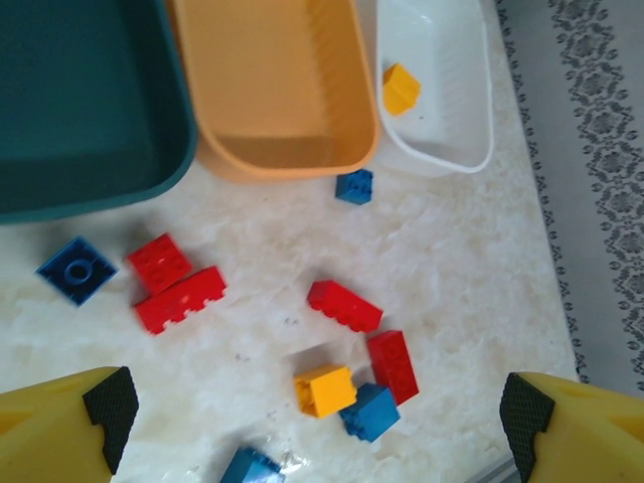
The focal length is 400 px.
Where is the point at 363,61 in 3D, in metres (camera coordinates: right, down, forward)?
(0.043, -0.164, 0.353)

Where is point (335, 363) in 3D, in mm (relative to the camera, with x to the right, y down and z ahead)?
(19, 110, 368)

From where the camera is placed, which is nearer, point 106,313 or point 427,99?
point 106,313

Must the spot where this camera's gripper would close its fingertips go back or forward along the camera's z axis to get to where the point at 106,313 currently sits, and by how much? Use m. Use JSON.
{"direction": "forward", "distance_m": 0.186}

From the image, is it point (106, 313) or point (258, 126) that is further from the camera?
point (258, 126)

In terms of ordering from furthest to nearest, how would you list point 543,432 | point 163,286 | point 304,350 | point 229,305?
point 304,350 → point 229,305 → point 163,286 → point 543,432

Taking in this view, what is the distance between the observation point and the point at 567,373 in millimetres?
554

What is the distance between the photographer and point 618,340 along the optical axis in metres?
0.589

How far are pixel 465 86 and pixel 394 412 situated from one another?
0.375 metres

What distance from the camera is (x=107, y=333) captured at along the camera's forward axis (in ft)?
0.912

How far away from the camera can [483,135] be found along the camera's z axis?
1.445ft

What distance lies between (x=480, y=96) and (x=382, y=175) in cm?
15.1

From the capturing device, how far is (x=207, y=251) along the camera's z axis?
32.3 centimetres

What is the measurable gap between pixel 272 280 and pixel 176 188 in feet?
0.362

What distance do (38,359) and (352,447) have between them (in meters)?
0.265

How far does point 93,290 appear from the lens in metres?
0.241

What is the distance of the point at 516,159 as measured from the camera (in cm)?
57.0

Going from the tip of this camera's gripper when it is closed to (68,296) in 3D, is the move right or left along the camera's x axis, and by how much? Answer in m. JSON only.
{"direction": "left", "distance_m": 0.149}

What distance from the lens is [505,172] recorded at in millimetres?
552

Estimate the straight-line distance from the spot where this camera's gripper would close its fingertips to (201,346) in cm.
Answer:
23.8

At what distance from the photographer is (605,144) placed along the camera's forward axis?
57.6cm

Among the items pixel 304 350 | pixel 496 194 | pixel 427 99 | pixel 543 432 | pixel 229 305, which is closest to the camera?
pixel 543 432

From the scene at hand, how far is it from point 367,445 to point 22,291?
31.1cm

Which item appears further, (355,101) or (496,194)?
(496,194)

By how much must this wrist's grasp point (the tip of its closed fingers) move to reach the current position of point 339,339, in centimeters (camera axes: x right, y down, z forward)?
(2.2, 5.5, 28.0)

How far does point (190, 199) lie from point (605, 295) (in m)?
0.620

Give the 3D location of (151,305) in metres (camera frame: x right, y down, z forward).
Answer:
(-0.110, 0.041, 0.266)
